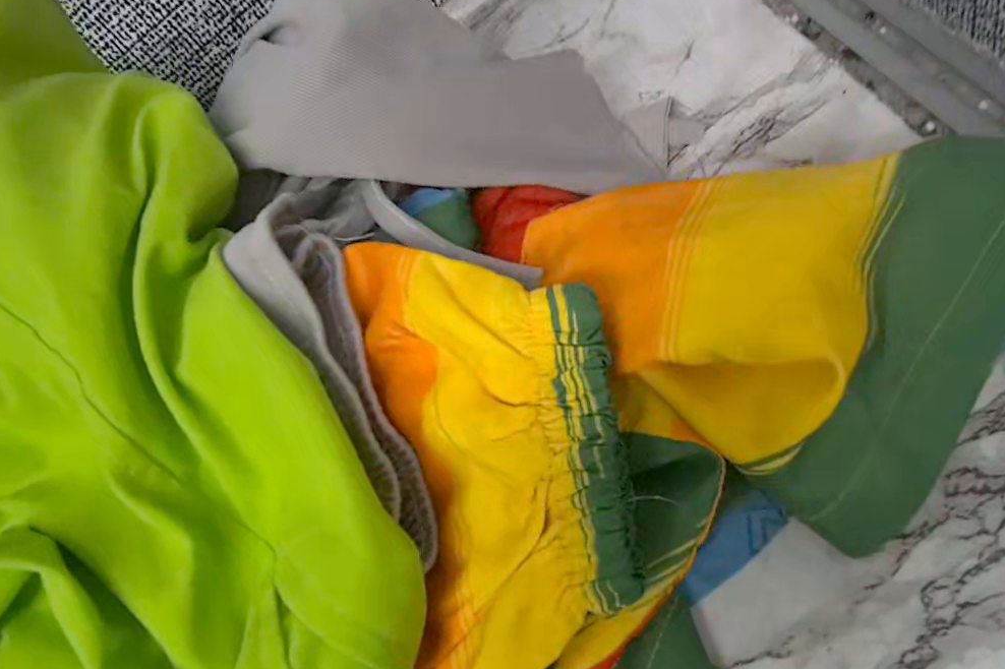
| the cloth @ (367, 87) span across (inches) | 2.4 |
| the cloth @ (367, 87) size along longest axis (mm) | 138 |
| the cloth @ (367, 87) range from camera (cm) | 23.6 |
